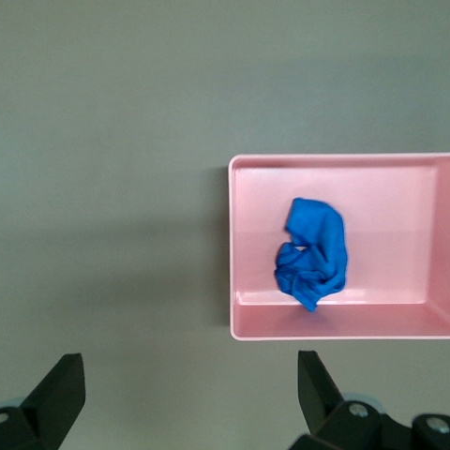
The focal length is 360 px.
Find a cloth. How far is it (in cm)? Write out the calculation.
Location: (311, 262)
Endpoints: (302, 302), (329, 205)
Size in the image = sqrt((329 - 302)^2 + (302 - 205)^2) = 101 px
True size ≈ 15.0 cm
Distance from the camera = focal length * true size / size in the image = 360 * 15.0 / 101 = 53.5 cm
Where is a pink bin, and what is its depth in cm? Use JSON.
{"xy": [413, 210], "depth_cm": 54.1}
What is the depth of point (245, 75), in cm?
51.6
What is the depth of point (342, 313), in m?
0.544
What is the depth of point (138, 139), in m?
0.536
